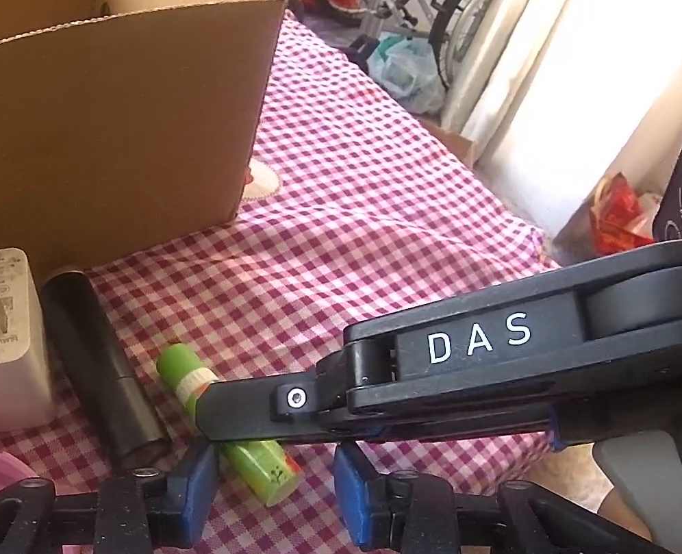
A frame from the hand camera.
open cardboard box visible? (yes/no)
yes

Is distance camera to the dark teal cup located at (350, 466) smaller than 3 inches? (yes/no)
The camera can't see the dark teal cup from here.

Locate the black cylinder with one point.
(103, 359)

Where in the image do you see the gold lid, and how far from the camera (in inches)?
I can't answer that: there isn't a gold lid in the photo.

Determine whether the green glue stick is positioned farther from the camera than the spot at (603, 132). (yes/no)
no

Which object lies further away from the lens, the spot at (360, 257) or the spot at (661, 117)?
the spot at (661, 117)

